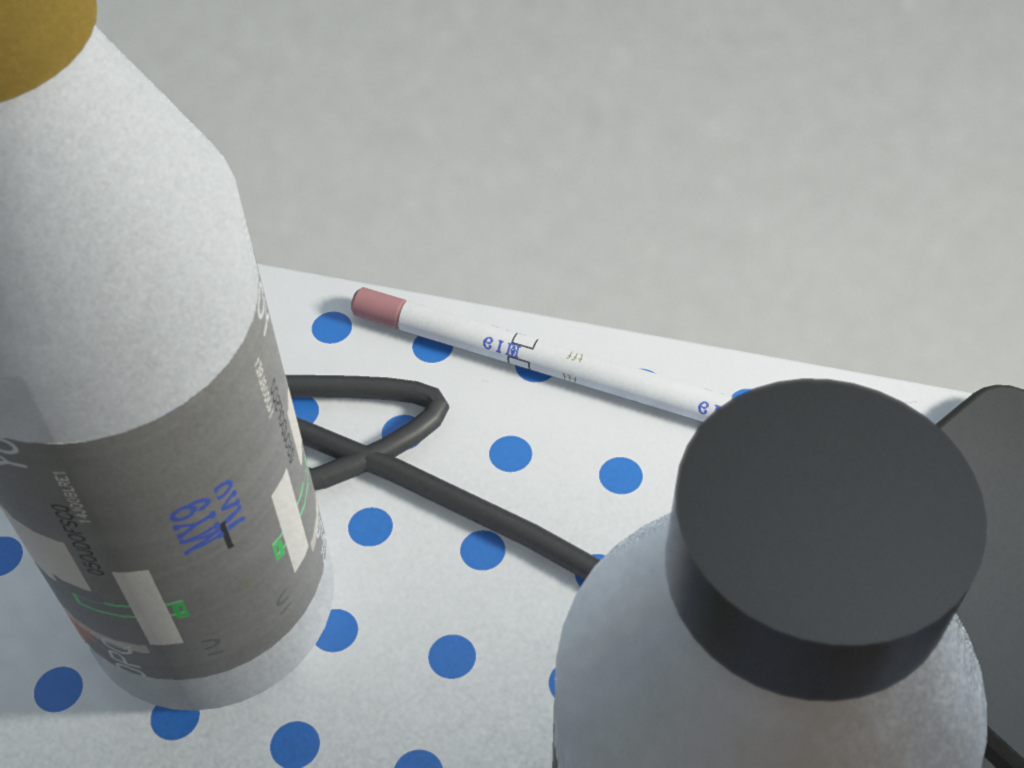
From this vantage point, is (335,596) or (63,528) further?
(335,596)

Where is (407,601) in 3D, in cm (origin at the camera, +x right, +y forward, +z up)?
(-2.2, 28.4, -4.5)

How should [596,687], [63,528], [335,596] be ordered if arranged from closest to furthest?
1. [596,687]
2. [63,528]
3. [335,596]

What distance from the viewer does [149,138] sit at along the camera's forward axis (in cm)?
17.7

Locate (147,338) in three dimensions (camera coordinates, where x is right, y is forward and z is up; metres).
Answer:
(-0.048, 0.183, 0.006)

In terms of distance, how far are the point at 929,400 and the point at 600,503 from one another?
80mm

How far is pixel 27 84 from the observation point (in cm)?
15.8

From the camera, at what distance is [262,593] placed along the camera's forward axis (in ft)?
0.810

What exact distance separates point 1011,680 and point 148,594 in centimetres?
16.1

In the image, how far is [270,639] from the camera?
26.0cm

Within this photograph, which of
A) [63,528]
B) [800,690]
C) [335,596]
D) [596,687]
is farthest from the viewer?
[335,596]

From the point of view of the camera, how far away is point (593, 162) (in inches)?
56.93

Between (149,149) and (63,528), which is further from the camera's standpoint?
(63,528)

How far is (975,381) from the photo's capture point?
4.184ft

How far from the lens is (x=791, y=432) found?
0.139 metres

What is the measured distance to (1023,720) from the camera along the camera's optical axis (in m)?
0.259

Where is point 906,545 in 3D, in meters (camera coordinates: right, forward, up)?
(0.038, 0.131, -0.015)

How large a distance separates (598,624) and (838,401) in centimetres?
4.1

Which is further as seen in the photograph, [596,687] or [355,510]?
[355,510]

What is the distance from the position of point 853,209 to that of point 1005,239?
0.497 feet

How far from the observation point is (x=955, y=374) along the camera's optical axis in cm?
128.0

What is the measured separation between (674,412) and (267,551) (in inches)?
4.20

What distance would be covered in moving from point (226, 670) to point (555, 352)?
10.3cm
